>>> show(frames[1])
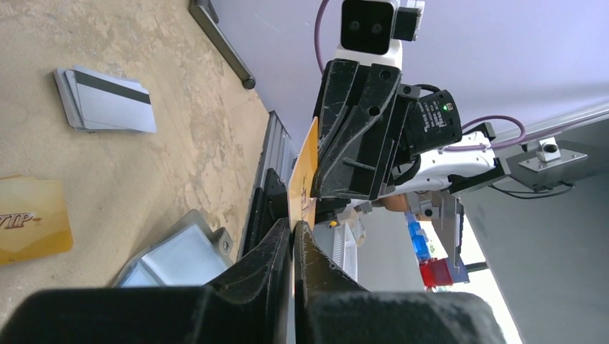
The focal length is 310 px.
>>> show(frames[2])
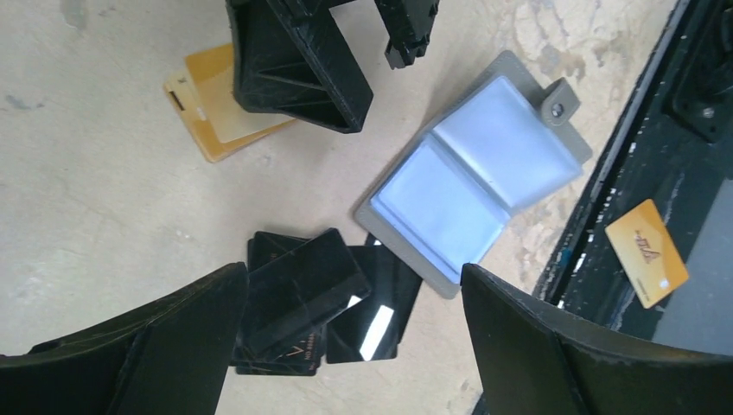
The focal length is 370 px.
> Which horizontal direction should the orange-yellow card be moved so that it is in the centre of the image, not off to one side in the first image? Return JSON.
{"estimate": "right"}
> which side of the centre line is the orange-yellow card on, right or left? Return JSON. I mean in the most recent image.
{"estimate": "right"}
